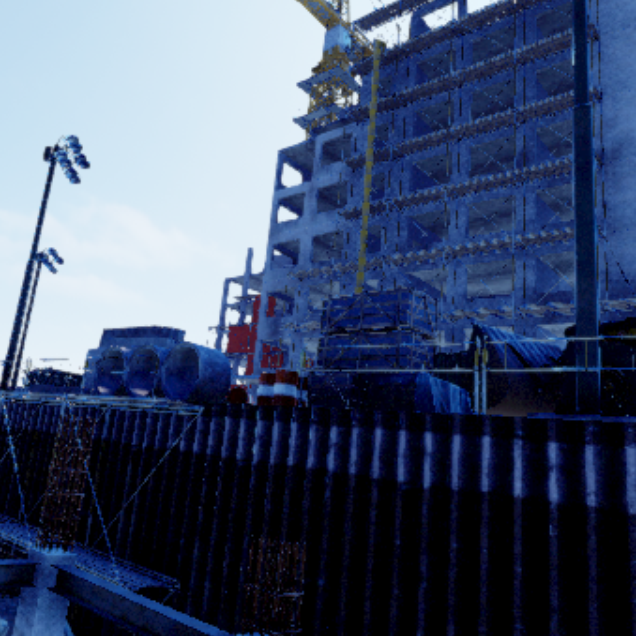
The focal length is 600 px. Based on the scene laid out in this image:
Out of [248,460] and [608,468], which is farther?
[248,460]

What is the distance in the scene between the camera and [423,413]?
37.4 feet

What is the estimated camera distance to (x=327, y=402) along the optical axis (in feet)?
44.3

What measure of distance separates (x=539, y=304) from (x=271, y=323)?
19.4m

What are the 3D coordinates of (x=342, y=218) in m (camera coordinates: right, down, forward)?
(1.48, -7.39, 45.02)

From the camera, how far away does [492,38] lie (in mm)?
42626

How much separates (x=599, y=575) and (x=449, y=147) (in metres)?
35.5

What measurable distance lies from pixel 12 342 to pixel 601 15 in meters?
36.9

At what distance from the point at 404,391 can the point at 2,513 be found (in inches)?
591

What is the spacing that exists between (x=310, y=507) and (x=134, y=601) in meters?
4.55

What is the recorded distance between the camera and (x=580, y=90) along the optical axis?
39.0 feet

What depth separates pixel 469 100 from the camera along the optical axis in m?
41.1

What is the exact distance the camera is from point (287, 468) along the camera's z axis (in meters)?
12.8

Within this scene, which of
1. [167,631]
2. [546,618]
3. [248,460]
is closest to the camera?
[167,631]

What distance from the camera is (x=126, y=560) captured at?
1493 cm

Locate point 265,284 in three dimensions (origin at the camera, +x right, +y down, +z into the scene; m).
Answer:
(-4.50, -2.75, 48.07)

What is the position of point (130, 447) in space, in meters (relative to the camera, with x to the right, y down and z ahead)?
(-5.27, 3.59, 16.15)

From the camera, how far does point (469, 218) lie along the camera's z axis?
42583 mm

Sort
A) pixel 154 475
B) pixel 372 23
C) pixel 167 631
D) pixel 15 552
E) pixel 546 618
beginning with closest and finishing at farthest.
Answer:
pixel 167 631 → pixel 546 618 → pixel 154 475 → pixel 15 552 → pixel 372 23

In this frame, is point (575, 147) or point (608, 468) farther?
point (575, 147)

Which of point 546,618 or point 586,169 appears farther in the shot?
point 586,169

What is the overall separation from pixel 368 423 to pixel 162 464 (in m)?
6.16

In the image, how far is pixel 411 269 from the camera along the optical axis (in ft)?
133
